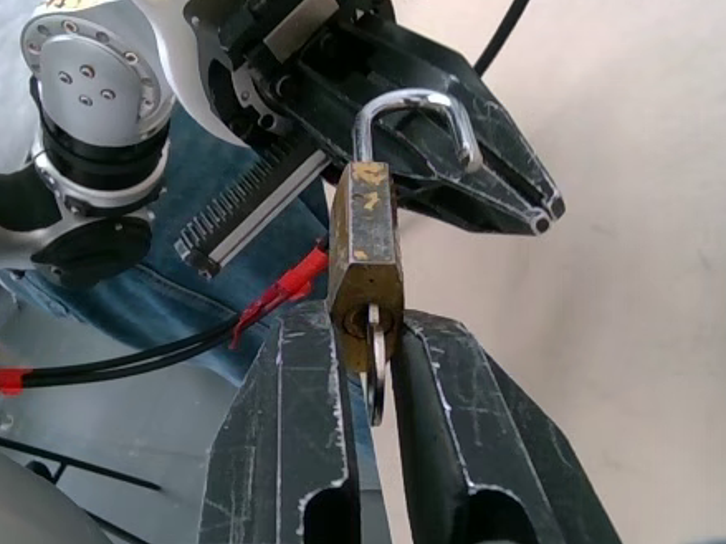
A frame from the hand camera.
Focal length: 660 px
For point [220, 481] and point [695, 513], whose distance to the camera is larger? point [695, 513]
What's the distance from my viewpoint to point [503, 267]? about 27.6 cm
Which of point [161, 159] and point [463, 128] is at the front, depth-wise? point [463, 128]
